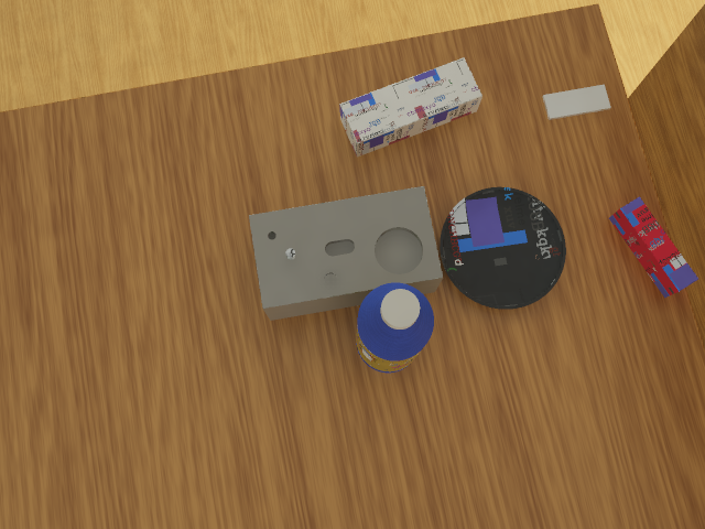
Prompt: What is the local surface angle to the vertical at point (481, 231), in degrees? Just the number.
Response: 90

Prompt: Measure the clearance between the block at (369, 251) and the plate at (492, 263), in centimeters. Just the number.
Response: 1.2

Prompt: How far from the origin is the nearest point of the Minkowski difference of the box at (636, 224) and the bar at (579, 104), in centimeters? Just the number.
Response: 11.3

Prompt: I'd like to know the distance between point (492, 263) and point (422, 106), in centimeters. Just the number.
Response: 18.2

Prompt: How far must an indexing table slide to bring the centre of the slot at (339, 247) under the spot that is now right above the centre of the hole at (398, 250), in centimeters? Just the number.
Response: 5.7

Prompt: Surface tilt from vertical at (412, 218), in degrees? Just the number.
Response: 90

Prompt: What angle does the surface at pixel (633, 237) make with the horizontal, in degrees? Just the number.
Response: 89

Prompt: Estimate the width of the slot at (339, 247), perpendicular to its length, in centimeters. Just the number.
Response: 1.5

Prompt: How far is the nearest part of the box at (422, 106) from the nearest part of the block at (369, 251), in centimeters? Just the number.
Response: 6.8

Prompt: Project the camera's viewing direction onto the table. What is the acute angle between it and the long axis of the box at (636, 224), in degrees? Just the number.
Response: 32

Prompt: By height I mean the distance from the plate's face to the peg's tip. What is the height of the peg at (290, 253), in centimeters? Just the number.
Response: 0.8

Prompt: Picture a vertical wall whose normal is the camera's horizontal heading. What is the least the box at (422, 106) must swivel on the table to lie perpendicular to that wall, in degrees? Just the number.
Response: 67

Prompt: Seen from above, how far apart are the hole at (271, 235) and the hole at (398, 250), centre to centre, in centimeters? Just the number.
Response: 12.3

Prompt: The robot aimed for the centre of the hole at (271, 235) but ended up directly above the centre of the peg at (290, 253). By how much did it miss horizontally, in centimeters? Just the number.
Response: 2.7

